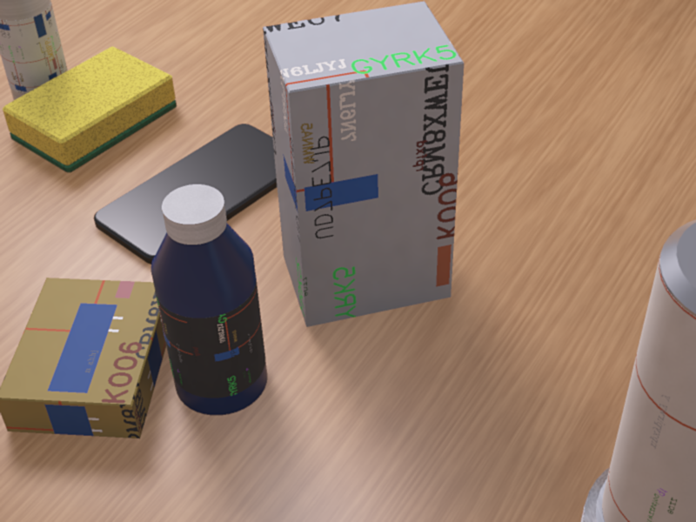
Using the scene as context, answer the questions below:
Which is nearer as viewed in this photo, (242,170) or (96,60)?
(242,170)

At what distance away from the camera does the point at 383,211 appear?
0.585 meters

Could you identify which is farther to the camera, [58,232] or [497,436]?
[58,232]

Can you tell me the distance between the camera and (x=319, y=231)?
0.583 metres

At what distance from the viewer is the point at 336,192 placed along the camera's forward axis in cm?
56.8

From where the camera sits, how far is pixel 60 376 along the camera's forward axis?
57.0cm

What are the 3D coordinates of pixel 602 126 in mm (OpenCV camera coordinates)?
(184, -97, 770)

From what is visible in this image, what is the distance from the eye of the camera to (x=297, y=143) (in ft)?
1.770

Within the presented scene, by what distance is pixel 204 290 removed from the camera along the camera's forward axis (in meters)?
0.522

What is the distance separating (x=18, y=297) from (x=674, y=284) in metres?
0.458

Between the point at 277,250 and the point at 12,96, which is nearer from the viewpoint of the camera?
the point at 277,250

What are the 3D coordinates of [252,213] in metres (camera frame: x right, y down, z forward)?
(-0.063, -0.032, 0.709)

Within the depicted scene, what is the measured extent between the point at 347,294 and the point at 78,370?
15.7cm

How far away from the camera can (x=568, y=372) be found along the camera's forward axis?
0.601 meters

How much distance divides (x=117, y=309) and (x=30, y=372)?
6.1cm

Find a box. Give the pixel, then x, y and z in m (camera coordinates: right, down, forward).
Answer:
(85,360), at (-0.142, 0.054, 0.578)

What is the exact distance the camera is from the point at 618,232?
2.251ft

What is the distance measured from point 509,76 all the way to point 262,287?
0.948 ft
